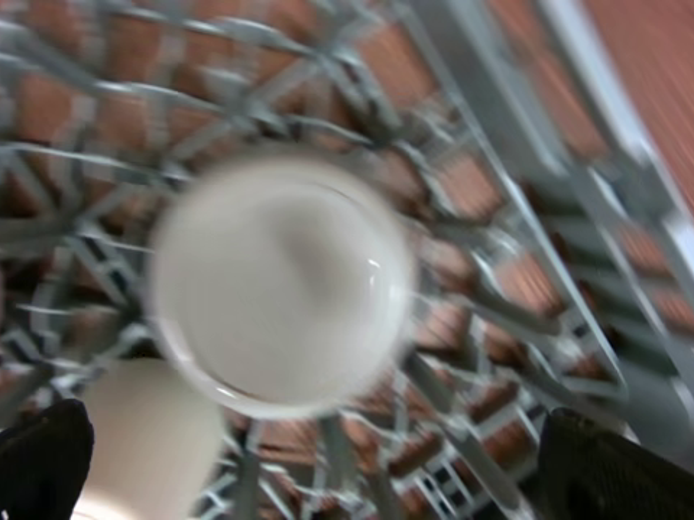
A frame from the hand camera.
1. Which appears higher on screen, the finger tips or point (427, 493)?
In the photo, the finger tips appear higher than point (427, 493).
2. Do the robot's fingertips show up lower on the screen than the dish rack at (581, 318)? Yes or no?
Yes.
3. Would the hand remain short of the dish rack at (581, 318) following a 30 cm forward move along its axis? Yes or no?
no
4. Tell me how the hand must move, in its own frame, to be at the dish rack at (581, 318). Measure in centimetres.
Move 15.1 cm to the right, 7.5 cm down and 15.5 cm forward.
